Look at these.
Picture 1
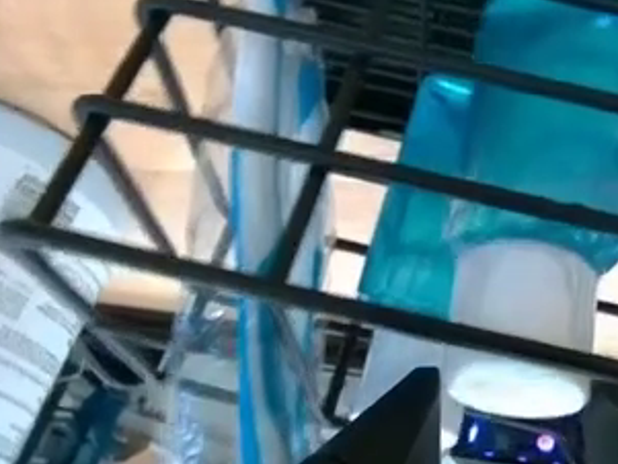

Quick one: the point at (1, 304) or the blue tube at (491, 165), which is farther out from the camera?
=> point at (1, 304)
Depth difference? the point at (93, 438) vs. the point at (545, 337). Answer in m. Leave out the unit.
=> 4.431
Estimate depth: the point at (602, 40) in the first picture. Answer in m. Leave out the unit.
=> 0.113
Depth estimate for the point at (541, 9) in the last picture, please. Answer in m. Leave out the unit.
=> 0.119
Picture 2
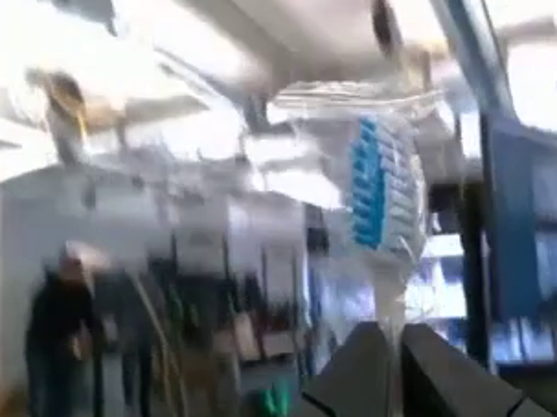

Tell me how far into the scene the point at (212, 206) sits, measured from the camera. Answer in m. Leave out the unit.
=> 4.967
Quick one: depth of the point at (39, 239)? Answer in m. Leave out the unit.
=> 4.326
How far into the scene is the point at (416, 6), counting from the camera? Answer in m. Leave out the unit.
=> 3.803
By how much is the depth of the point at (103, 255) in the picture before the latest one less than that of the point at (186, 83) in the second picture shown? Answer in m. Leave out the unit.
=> 4.385
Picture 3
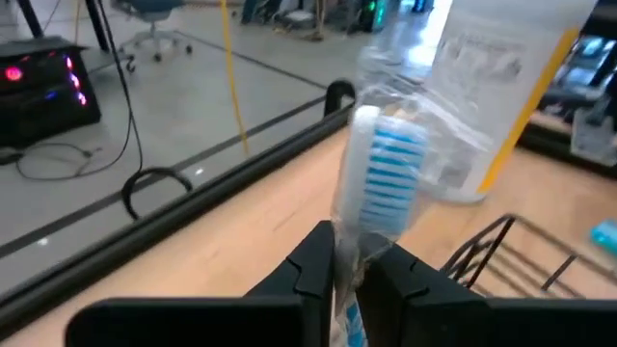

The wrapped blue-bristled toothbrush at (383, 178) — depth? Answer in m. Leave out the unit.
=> 0.076
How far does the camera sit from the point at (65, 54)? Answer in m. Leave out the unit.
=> 1.783
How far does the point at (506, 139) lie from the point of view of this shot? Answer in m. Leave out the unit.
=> 0.295
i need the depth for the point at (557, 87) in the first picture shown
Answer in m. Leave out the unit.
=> 0.101
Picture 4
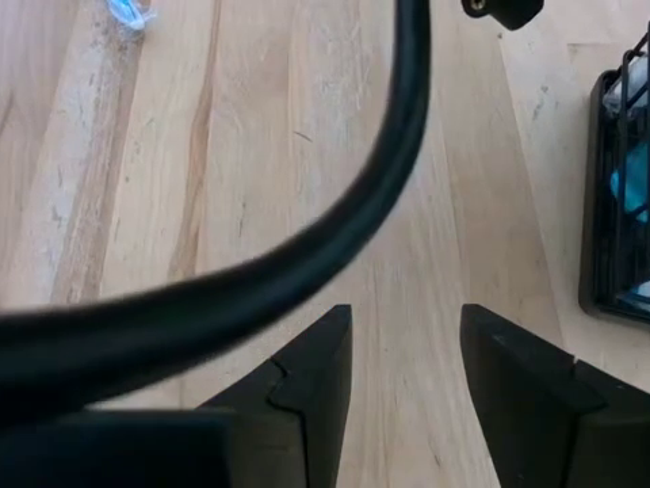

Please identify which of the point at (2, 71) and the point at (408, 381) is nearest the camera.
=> point at (408, 381)
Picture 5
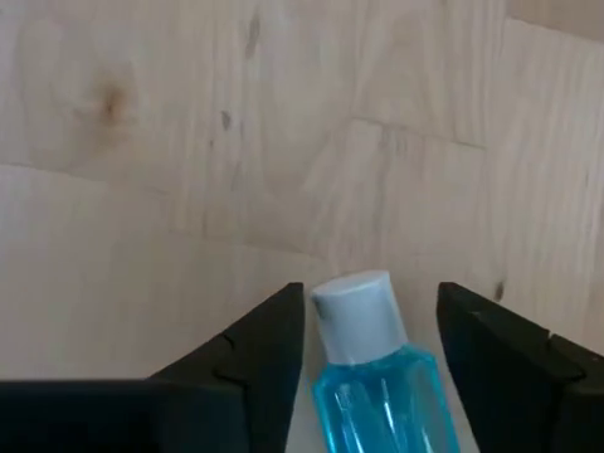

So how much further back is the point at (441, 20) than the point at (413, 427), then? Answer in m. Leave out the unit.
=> 0.021
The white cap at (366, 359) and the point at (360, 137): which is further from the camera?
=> point at (360, 137)
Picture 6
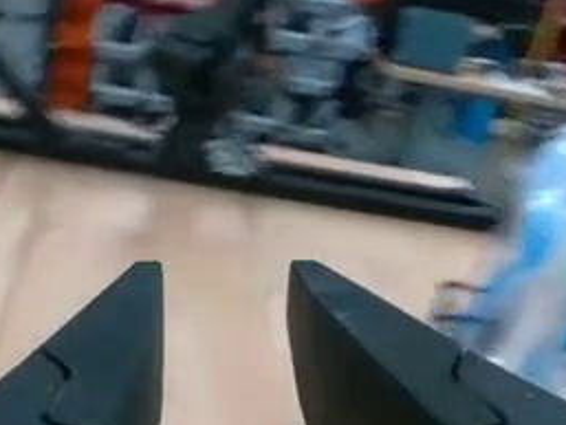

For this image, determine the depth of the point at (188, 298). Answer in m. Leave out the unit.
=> 0.532
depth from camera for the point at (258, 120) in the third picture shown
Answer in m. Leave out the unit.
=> 2.202
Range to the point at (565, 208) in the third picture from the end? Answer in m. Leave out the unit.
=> 0.237
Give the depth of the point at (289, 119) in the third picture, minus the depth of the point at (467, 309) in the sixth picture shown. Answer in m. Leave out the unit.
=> 1.839
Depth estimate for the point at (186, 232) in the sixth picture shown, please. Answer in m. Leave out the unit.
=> 0.635
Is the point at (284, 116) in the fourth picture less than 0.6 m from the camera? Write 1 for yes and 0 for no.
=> 1
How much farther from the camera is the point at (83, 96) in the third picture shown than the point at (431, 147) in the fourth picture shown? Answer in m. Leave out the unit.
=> 1.685
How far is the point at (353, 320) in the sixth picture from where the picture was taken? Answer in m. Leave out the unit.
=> 0.086
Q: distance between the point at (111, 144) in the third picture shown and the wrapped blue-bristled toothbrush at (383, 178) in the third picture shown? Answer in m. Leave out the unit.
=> 2.153
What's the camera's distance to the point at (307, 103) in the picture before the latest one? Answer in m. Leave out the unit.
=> 0.124
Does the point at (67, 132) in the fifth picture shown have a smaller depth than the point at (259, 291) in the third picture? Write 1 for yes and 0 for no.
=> 0
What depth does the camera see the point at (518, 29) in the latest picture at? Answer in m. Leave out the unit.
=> 2.978
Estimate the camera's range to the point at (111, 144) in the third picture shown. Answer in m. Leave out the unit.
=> 1.848
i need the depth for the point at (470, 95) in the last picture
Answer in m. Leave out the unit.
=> 2.356
